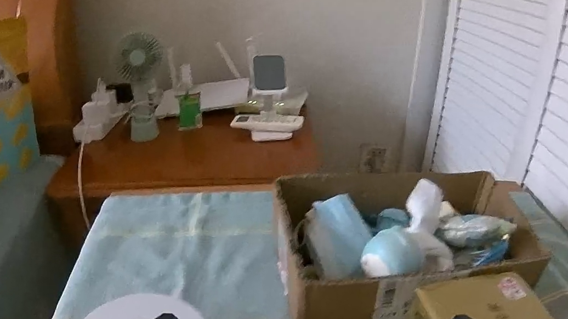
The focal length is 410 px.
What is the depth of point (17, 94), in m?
0.61
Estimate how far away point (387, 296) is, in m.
0.30
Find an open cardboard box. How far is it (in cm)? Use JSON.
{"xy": [347, 308], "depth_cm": 29.8}
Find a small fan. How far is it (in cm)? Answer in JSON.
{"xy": [139, 59], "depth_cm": 67.4}
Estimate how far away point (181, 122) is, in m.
0.77
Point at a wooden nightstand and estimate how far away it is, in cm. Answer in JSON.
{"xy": [188, 160], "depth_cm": 67.7}
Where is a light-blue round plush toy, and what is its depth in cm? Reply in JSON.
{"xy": [388, 255], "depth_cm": 29.5}
